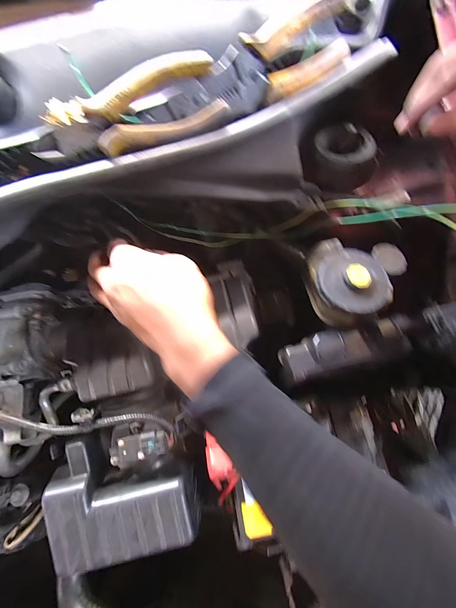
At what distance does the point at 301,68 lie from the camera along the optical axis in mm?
248

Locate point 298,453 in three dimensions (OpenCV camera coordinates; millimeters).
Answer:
(39, 84, 145)

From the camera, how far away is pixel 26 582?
563 millimetres

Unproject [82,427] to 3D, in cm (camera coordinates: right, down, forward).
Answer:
(-15.4, 13.0, 27.1)

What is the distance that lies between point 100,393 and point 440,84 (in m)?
0.418

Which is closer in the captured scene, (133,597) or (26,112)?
(26,112)

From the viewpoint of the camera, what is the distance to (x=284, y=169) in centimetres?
32.8

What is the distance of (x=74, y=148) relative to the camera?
20.1cm

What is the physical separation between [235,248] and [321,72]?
21.5 centimetres

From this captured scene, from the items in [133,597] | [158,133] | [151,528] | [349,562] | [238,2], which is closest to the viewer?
[349,562]

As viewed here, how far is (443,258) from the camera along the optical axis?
0.416 m

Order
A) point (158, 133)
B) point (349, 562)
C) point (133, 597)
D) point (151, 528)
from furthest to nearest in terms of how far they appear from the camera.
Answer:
1. point (133, 597)
2. point (151, 528)
3. point (158, 133)
4. point (349, 562)

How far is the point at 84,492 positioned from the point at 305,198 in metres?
0.435

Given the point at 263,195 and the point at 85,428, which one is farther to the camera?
the point at 263,195

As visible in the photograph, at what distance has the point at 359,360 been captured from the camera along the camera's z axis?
0.960 feet

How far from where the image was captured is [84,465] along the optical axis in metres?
0.296

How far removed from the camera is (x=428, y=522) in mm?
138

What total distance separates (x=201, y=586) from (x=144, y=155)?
728 millimetres

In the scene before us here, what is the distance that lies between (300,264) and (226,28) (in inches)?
9.86

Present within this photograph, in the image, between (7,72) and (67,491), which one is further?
(67,491)

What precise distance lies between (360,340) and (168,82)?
0.313 metres

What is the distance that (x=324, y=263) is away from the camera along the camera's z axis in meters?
0.278

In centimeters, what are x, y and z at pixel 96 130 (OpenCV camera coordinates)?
(-10.2, -13.6, 20.1)
